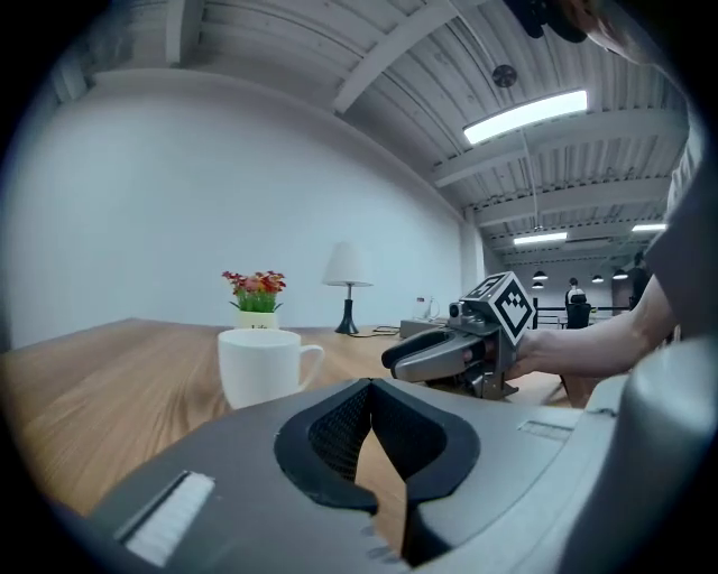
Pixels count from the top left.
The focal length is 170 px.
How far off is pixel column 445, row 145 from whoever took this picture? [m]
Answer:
Approximately 1.679 m.
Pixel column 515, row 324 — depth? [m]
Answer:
Approximately 0.149 m.
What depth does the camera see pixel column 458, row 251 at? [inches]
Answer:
Approximately 102.2 in.
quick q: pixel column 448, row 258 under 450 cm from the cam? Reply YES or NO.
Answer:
YES
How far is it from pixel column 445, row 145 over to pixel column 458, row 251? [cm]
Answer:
Best guess: 163.7 cm.
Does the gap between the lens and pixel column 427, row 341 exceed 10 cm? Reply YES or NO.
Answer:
YES
